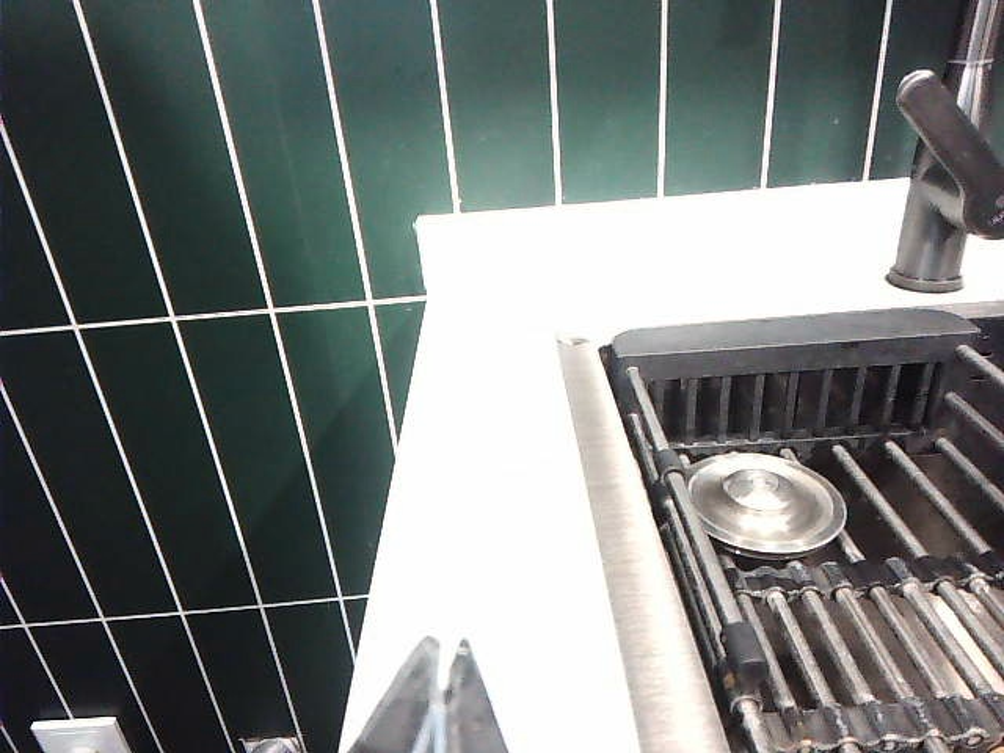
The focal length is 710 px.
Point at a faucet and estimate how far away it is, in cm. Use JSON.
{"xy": [957, 176], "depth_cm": 39.9}
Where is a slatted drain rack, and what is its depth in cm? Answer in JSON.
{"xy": [863, 643], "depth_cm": 31.4}
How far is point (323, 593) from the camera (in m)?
0.69
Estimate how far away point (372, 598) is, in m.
0.26
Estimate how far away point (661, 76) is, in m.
0.50
